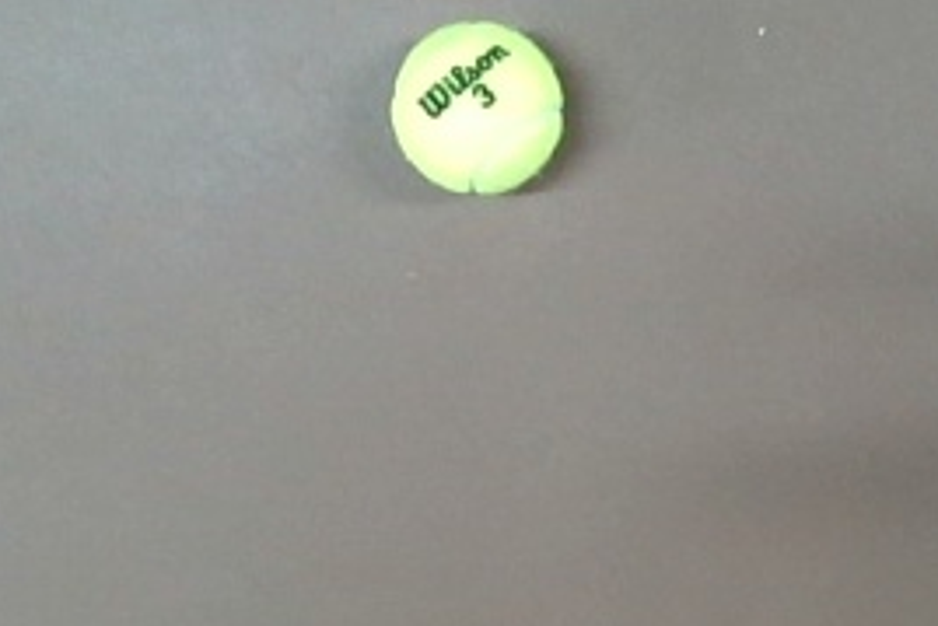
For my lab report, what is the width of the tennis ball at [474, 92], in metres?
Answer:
0.065 m.
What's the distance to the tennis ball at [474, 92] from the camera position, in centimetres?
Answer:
52.4 cm.
